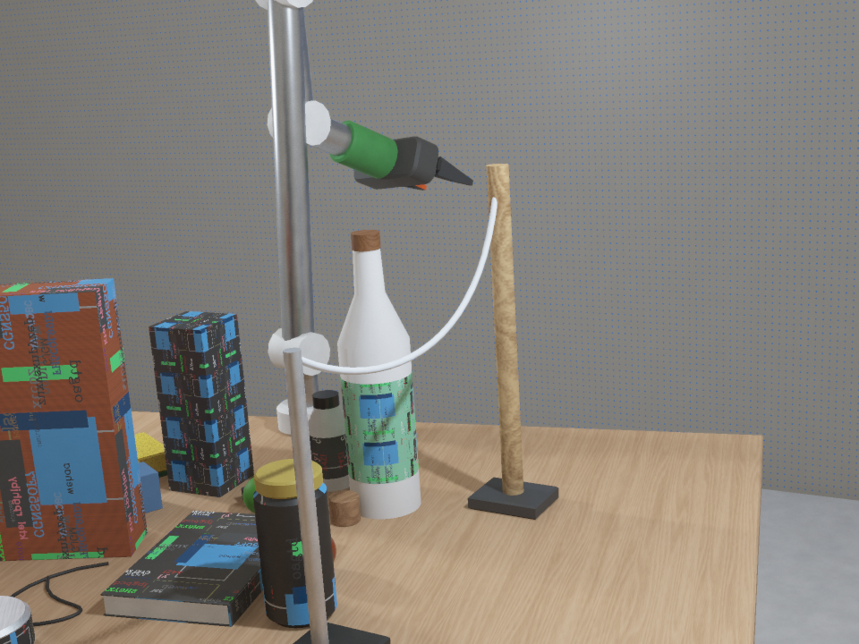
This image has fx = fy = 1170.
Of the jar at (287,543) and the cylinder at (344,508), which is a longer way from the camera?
That's the cylinder.
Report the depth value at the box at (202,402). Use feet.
Around 4.3 feet.
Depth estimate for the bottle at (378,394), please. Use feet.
It's about 3.9 feet away.
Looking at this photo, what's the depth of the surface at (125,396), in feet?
3.9 feet or so.
